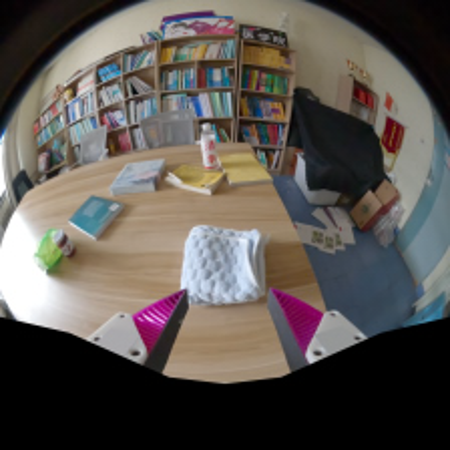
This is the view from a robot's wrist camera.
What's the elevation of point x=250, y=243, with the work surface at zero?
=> 72 millimeters
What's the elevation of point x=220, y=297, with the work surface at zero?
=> 52 millimeters
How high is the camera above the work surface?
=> 381 millimeters
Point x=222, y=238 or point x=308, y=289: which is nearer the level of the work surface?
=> point x=308, y=289
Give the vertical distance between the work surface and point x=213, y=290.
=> 56 millimeters
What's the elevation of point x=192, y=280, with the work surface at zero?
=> 57 millimeters
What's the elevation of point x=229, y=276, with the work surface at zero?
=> 60 millimeters
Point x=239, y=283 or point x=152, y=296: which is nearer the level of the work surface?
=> point x=152, y=296
